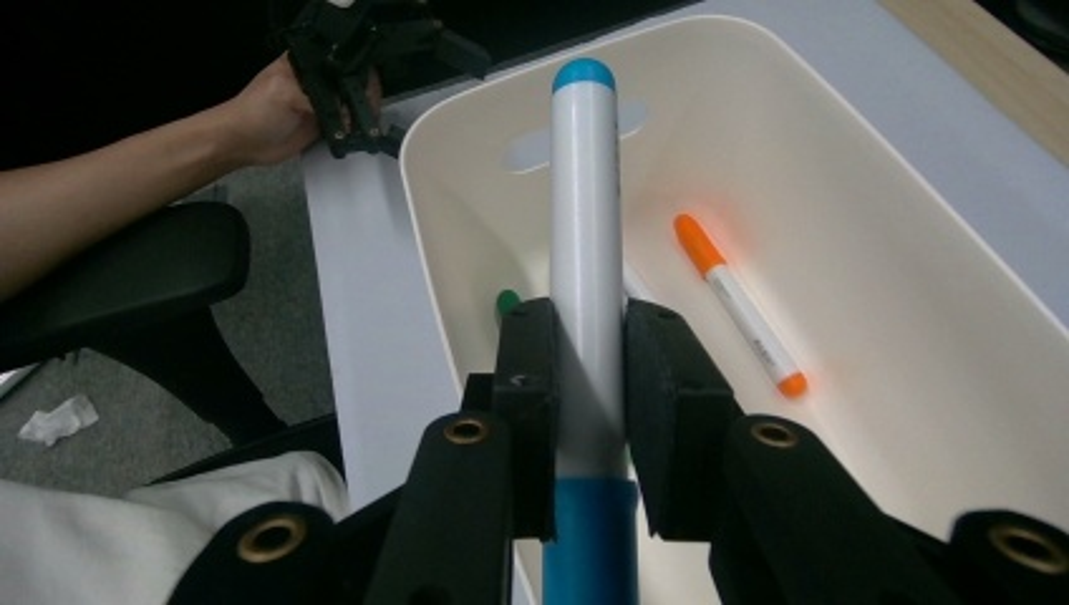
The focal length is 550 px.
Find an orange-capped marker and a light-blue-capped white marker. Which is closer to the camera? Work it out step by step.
Orange-capped marker: pixel (702, 253), depth ≈ 34.4 cm
Light-blue-capped white marker: pixel (588, 560), depth ≈ 8.6 cm
Compare the depths: 8.6 < 34.4
Closer: light-blue-capped white marker
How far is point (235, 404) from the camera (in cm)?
54.9
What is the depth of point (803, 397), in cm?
30.6
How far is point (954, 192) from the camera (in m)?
0.367
